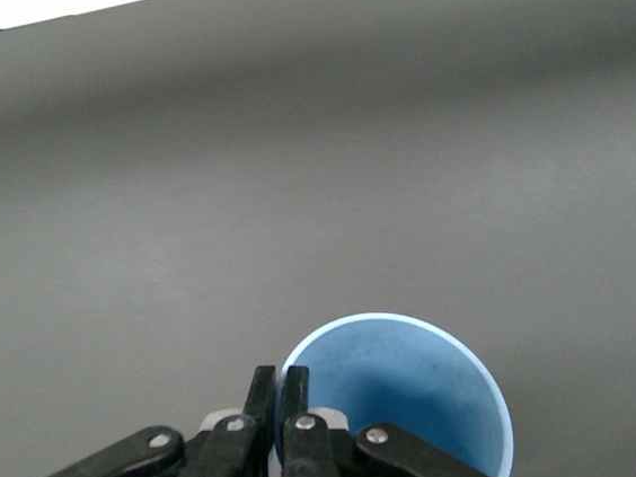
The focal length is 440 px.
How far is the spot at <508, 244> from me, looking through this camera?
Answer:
44.2 centimetres
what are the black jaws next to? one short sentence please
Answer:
the black jaws are next to the rim of a blue cup.
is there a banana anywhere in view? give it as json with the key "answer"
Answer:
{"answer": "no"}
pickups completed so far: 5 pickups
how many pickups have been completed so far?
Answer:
5 pickups
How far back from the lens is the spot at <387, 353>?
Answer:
17.8 centimetres
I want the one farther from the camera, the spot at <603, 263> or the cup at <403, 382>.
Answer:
the spot at <603, 263>
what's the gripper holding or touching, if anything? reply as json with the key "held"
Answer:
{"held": "blue cup"}
